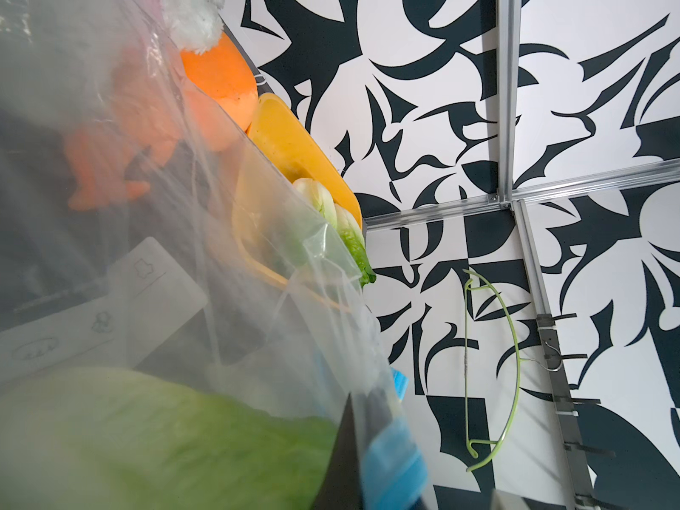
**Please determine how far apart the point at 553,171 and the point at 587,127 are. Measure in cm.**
They're about 13.1cm apart.

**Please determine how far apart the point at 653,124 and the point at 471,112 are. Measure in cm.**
They're about 37.4cm apart.

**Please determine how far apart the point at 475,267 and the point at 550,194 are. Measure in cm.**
They're about 26.6cm apart.

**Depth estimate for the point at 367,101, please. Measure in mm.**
I'd say 562mm.

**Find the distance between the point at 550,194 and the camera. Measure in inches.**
Estimated at 27.9in.

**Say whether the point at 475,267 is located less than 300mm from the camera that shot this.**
no

